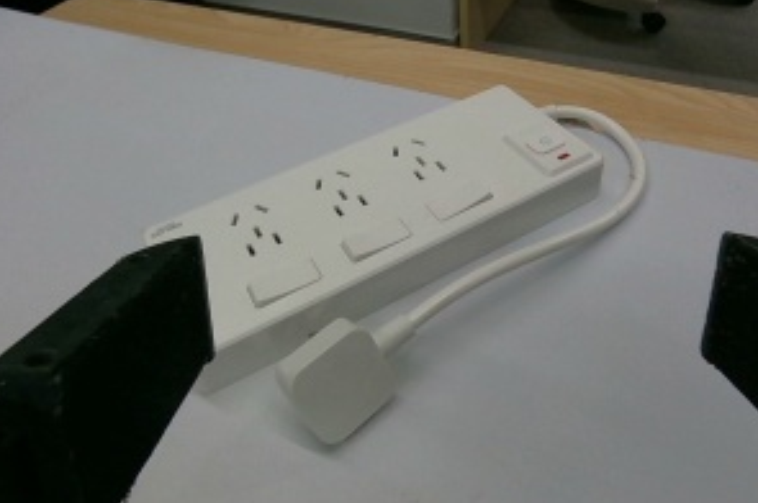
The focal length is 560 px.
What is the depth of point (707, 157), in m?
0.31
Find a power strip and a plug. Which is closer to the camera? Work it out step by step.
Power strip: pixel (358, 227), depth ≈ 25.7 cm
Plug: pixel (335, 378), depth ≈ 20.0 cm
Depths: 20.0 < 25.7
Answer: plug
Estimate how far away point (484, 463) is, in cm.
20.1
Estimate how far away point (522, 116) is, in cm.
30.5
